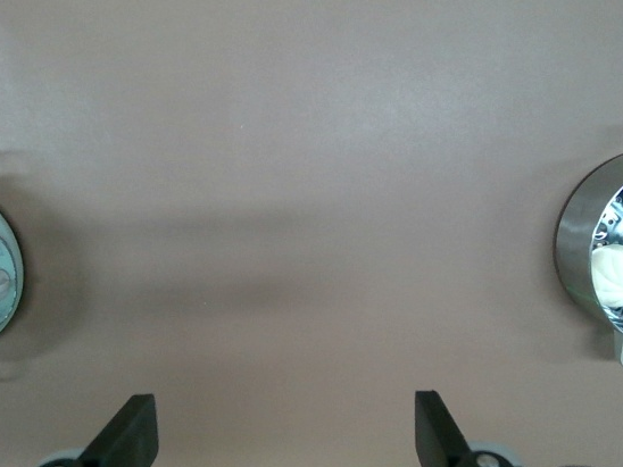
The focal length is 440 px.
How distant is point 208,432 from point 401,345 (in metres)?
0.306

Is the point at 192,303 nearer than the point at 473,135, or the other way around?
the point at 473,135

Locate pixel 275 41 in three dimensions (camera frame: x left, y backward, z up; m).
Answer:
(0.043, -0.534, 0.233)

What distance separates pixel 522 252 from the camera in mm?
565

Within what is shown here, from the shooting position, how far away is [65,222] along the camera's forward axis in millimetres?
587

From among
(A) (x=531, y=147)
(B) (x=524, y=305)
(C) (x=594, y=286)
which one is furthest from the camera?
(B) (x=524, y=305)

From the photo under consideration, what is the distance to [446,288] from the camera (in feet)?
1.895

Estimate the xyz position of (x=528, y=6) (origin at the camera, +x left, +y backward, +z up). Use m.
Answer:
(-0.255, -0.513, 0.268)

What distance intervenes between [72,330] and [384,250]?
447 mm

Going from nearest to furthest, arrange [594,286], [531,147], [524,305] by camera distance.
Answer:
[594,286] < [531,147] < [524,305]

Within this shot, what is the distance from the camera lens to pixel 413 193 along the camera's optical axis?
55.8 centimetres

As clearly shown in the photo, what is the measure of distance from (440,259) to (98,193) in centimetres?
45.6

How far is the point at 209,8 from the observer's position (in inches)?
20.89

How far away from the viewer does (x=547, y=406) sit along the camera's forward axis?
602 millimetres

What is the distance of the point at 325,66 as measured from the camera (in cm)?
53.6

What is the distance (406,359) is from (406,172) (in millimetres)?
254

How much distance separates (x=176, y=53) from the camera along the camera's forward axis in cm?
54.2

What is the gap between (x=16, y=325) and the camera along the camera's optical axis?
0.616 m

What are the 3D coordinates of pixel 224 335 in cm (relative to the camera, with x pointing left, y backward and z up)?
(12.0, -60.5, -14.1)

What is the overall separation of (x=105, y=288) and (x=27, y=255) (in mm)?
113

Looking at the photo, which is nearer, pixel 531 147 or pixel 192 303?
pixel 531 147

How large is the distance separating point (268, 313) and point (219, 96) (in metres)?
0.288

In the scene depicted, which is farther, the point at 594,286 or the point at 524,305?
the point at 524,305
